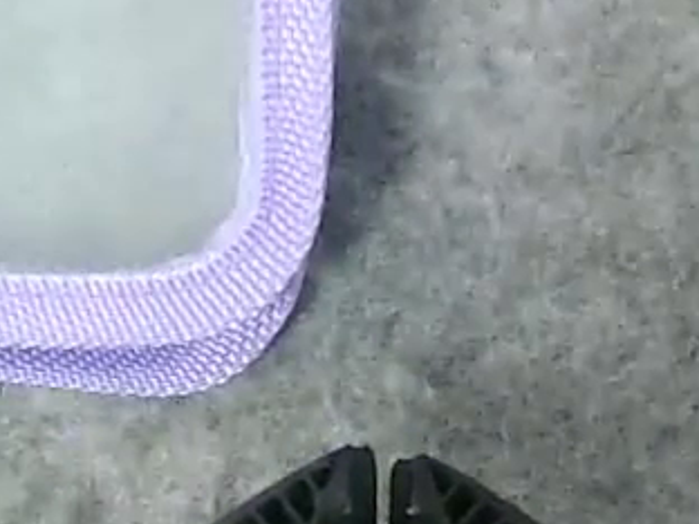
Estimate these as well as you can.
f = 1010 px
Query: Camera distance of point (491, 3)? Answer in inches. Tell me briefly.
Result: Point (491, 3) sits 5.8 inches from the camera.
Query: What's the distance to point (677, 384) from the camera position? Answer in inches. Tell me briefly.
Result: The distance from the camera to point (677, 384) is 5.2 inches.
Query: Say the depth of point (157, 180). Answer in inches. Tell me briefly.
Result: The camera sees point (157, 180) at a depth of 6.0 inches.
Query: Find the distance between point (220, 207) and the camera. Answer in inches. Tell me briefly.
Result: From where the picture was taken, point (220, 207) is about 5.9 inches away.
